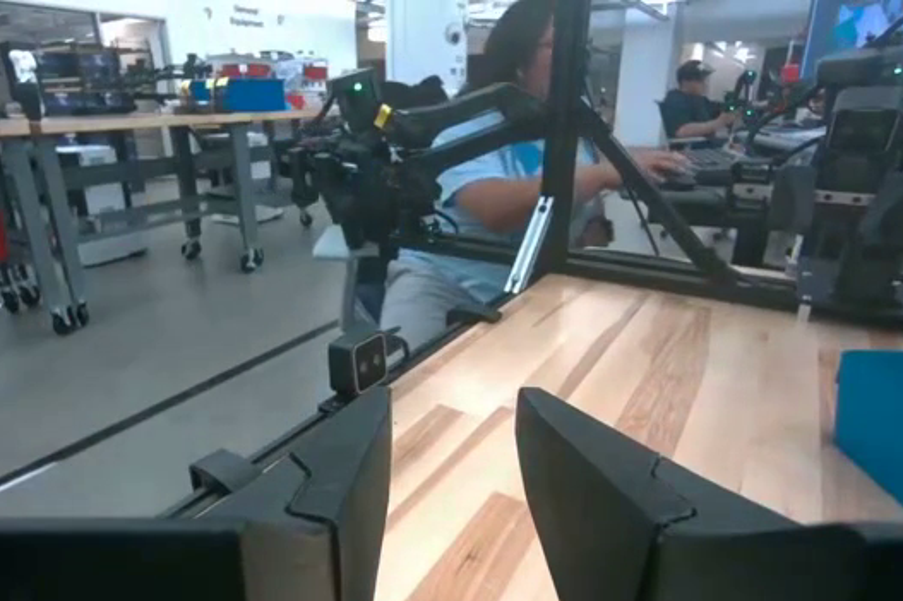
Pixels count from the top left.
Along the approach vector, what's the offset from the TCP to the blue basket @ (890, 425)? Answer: 203mm
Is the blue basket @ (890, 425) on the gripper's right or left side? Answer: right
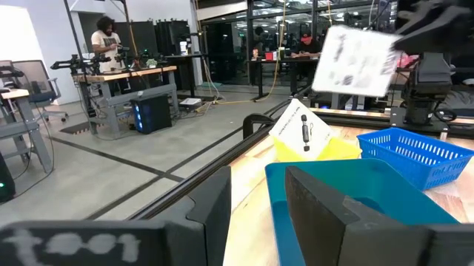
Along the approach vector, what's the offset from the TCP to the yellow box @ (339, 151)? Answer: 348mm
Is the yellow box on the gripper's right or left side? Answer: right
